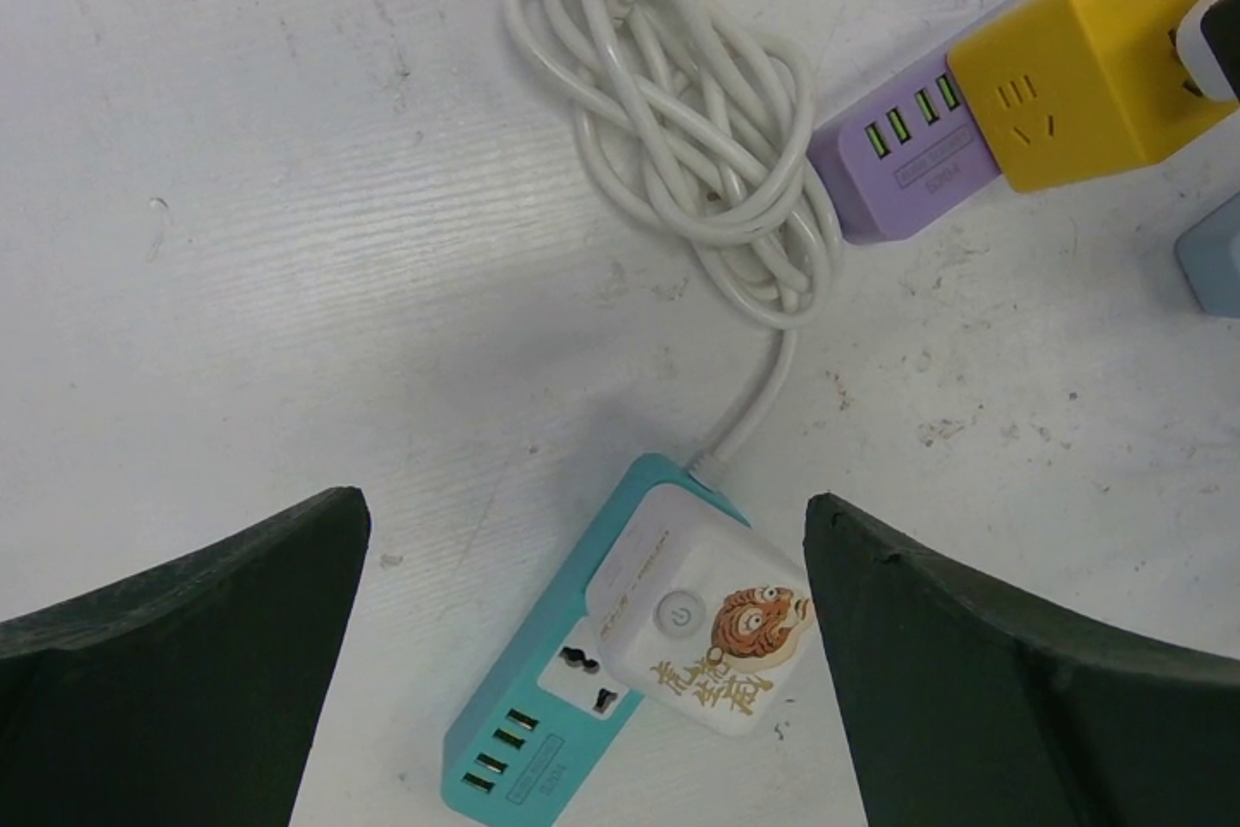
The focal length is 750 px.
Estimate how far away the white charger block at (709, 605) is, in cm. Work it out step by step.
Physical size ≈ 5.8 cm
Endpoints: (653, 696), (755, 532)
Size in pixels = sqrt((755 - 653)^2 + (696 - 532)^2) = 193 px
Distance = focal length * physical size / size in pixels = 750 * 5.8 / 193 = 22.5 cm
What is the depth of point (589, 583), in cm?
27.8
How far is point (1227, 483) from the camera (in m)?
0.352
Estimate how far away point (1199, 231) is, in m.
0.314
